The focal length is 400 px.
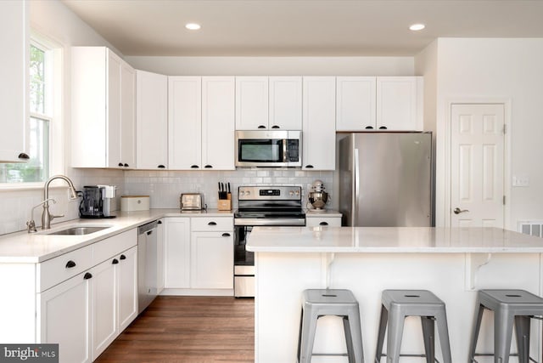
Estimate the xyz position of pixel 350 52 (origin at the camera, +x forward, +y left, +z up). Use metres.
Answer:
(4.64, -0.92, 1.50)

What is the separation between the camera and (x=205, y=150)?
453cm

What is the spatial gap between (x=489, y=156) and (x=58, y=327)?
4.10 metres

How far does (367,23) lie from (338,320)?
272 centimetres

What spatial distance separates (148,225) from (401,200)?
2.47m

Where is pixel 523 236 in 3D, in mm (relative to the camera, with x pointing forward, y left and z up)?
(2523, -1593, -349)

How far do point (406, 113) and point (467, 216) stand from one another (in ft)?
4.25

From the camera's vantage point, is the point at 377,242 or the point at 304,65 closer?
the point at 377,242

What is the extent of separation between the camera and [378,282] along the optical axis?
7.98 feet

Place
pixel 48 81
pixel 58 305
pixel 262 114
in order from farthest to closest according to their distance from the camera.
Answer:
pixel 262 114 > pixel 48 81 > pixel 58 305

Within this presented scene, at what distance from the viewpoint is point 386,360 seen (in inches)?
86.3

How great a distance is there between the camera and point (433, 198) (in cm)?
427

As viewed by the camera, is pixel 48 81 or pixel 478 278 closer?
pixel 478 278

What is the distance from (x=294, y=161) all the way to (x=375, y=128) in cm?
99

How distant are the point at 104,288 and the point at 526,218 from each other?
412 centimetres

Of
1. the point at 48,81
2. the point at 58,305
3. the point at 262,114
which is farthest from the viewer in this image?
the point at 262,114

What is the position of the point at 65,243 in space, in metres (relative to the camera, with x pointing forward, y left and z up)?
(2.27, 1.17, -0.35)

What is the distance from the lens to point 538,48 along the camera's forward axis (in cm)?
418

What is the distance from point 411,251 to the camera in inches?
83.2

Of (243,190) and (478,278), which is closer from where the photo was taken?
(478,278)

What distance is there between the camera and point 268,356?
7.98 feet

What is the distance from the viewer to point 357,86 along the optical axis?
452 centimetres

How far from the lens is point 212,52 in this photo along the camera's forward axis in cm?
464
